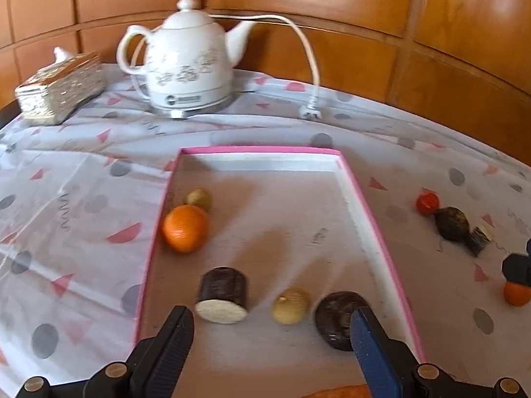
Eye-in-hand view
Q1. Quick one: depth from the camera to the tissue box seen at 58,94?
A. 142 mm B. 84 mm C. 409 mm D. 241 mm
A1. C

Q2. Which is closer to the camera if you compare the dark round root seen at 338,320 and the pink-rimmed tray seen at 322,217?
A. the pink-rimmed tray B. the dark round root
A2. B

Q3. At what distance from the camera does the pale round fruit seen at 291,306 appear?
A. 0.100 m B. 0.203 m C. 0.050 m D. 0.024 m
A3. B

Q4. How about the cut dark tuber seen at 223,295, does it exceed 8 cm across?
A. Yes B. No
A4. B

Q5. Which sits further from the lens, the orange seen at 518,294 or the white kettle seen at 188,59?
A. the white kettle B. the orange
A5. A

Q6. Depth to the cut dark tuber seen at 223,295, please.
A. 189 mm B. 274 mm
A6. A

